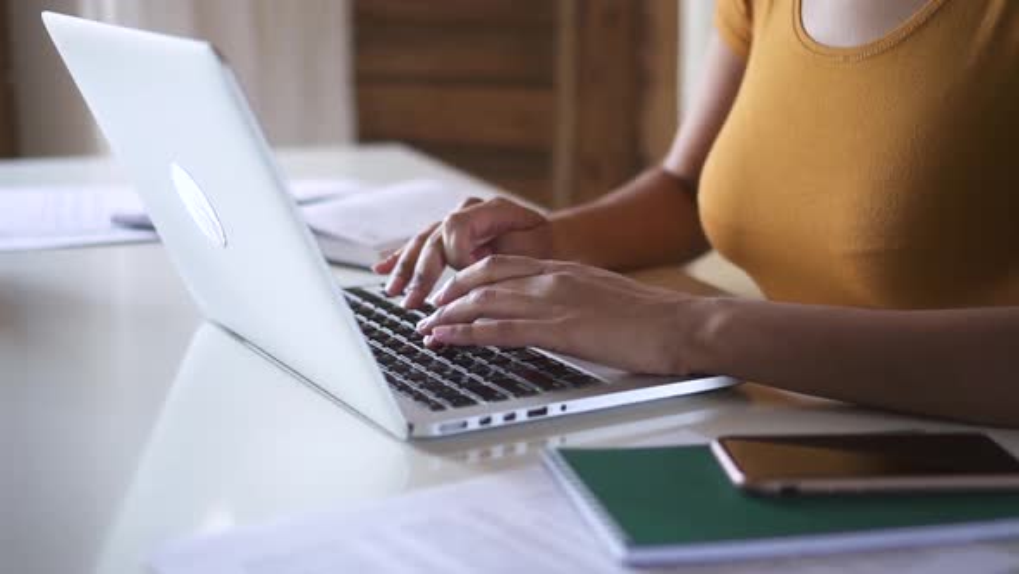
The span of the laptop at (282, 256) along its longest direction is 34.6 cm.
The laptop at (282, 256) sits 111.7 cm from the camera.
